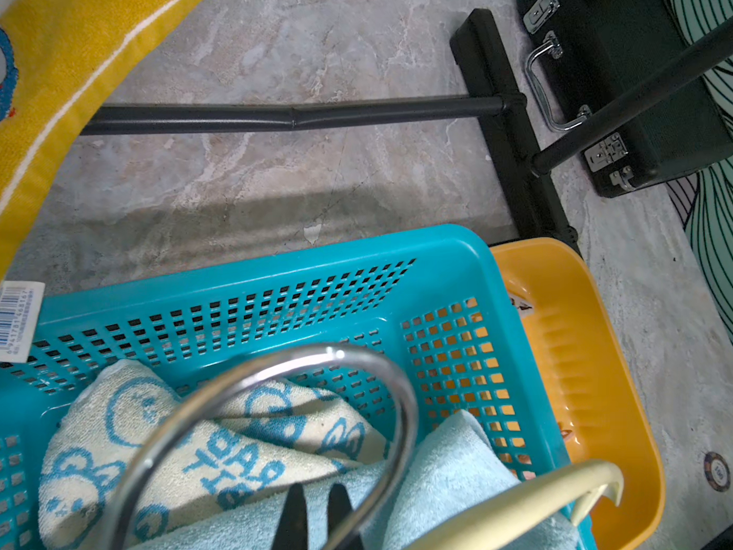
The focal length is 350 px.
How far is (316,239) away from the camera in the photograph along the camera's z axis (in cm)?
32.5

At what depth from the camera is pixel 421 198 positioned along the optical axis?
0.392 metres

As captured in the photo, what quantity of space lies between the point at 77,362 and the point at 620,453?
449 millimetres

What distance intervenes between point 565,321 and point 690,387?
0.800 ft

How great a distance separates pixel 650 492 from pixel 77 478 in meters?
0.443

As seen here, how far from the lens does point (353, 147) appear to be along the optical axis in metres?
0.370

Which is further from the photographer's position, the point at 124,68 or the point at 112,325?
the point at 124,68

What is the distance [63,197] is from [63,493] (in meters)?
0.195

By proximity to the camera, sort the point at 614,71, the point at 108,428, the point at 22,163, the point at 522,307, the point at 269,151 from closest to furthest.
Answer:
1. the point at 22,163
2. the point at 108,428
3. the point at 269,151
4. the point at 522,307
5. the point at 614,71

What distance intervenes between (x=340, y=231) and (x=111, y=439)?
23.5cm

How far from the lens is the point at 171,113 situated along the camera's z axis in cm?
27.2

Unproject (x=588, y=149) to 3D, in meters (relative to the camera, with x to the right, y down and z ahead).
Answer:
(0.276, -0.146, 0.506)

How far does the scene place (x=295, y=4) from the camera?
38.7cm

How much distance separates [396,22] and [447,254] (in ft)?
1.063

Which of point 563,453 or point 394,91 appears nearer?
point 563,453

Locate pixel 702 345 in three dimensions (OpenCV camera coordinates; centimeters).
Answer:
(43.2, 8.9, 52.6)

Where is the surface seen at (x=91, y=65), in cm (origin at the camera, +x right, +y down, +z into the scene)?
(-14.8, -10.6, 17.8)

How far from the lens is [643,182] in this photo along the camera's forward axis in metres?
0.483

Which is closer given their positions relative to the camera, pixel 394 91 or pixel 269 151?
pixel 269 151

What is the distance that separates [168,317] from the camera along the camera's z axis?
18.2 cm

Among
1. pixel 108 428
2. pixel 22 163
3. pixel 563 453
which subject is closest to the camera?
pixel 22 163

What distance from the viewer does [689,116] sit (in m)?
0.529

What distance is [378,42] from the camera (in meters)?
0.424
